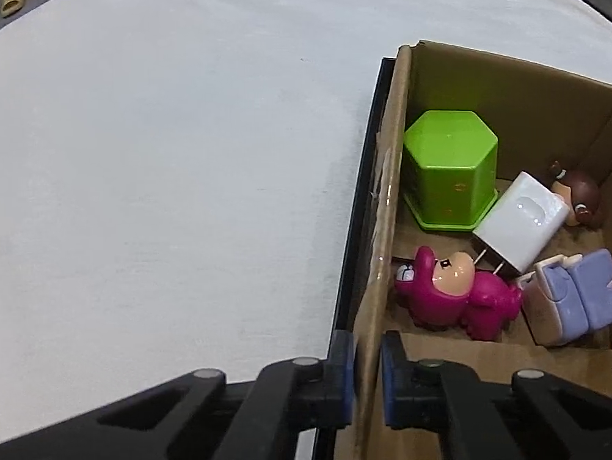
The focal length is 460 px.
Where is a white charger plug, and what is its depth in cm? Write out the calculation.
Pixel: (524, 229)
Edge pixels: (496, 201), (548, 242)
Span in the image = √((548 − 496)² + (242 − 201)²) = 66 px
Physical span ≈ 3.8 cm
Distance = focal length × physical span ÷ span in the image = 460 × 3.8 ÷ 66 = 26.5 cm
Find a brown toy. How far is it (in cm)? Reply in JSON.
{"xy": [579, 196], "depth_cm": 26.1}
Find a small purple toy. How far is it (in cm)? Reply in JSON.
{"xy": [582, 296], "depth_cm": 21.3}
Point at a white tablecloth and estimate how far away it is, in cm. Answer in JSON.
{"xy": [160, 101], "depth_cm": 34.4}
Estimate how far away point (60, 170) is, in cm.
30.8
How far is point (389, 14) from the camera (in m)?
0.409
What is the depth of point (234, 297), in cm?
25.9
